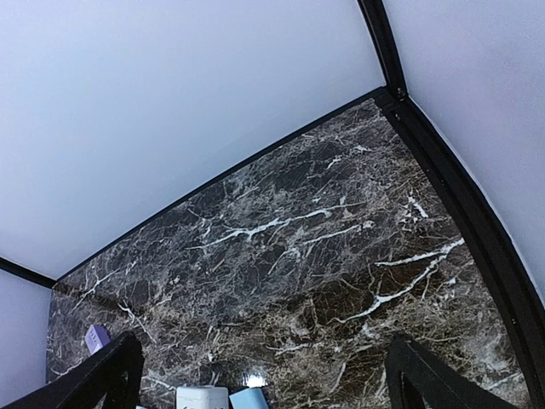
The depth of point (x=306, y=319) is 35.9 cm.
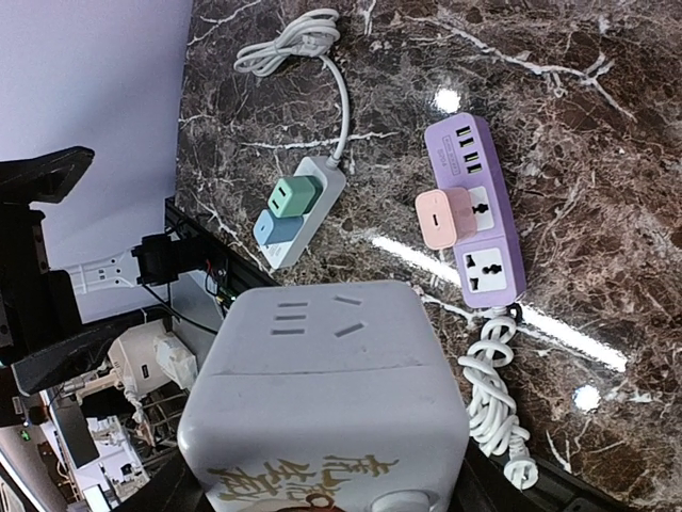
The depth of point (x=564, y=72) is 22.0 cm.
